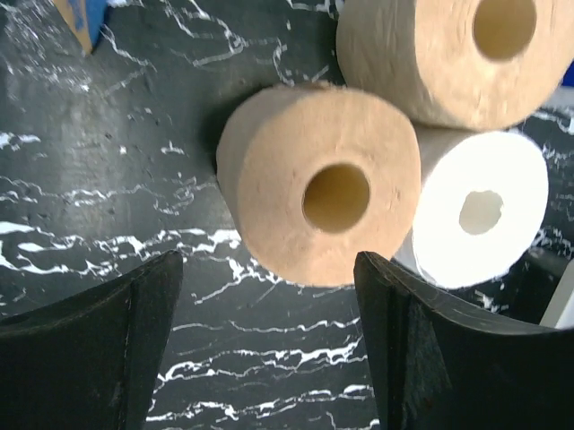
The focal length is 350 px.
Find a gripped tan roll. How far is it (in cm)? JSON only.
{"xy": [319, 161], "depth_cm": 18.3}
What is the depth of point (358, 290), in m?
0.14
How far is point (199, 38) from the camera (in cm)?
24.4
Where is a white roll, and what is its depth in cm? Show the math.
Pixel: (481, 208)
Opposite edges: (461, 287), (486, 133)
Size in the image = √((486 − 461)² + (287 − 133)²) = 156 px
Physical size ≈ 10.6 cm
Distance from the camera = focal length × physical size ÷ size in the image = 350 × 10.6 ÷ 156 = 23.8 cm
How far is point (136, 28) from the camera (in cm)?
23.2
